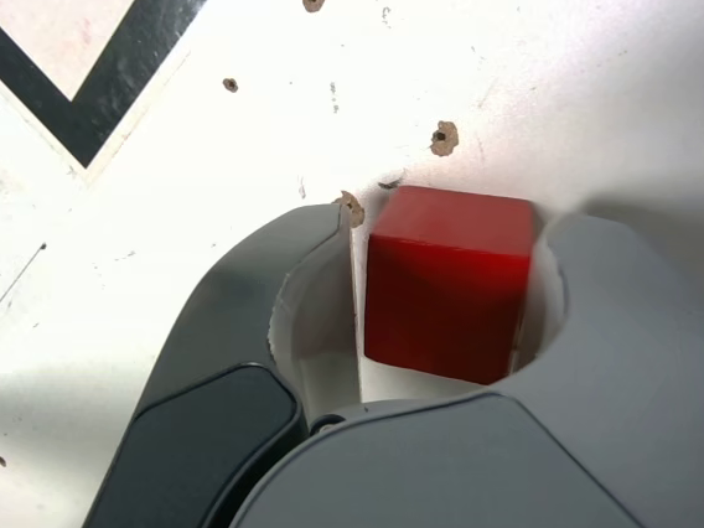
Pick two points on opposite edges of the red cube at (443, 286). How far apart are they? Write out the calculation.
Real size: about 5.3 cm
Opposite edges: (430, 373), (459, 193)
Size in the image = sqrt((459 - 430)^2 + (373 - 193)^2) = 182 px
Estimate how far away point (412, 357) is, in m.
0.13
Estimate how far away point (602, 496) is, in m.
0.05
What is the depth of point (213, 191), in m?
0.18
